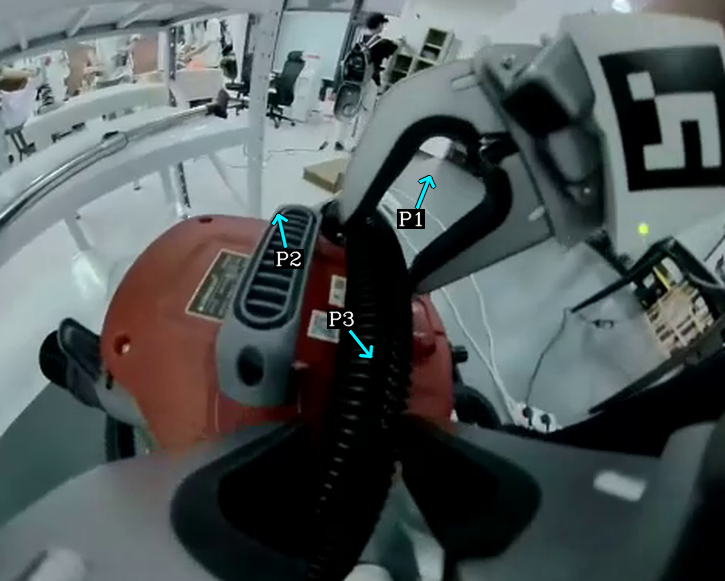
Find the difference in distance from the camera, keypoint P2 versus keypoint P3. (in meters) 0.048
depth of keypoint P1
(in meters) 1.898
